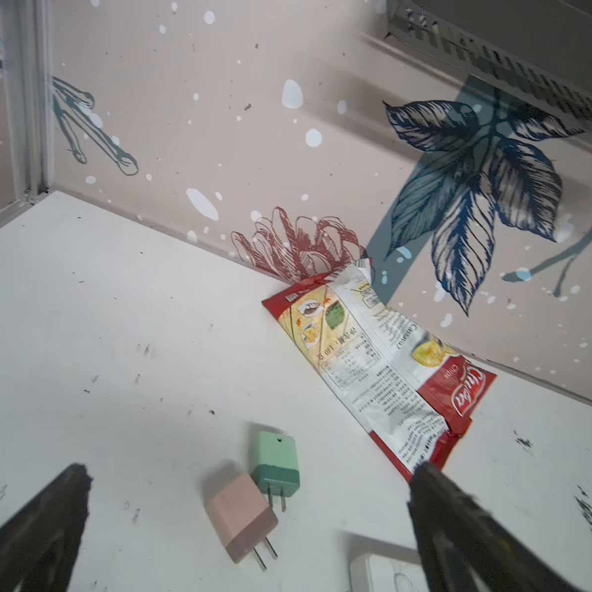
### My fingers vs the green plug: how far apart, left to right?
Right: 27 millimetres.

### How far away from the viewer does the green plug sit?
Roughly 304 millimetres.

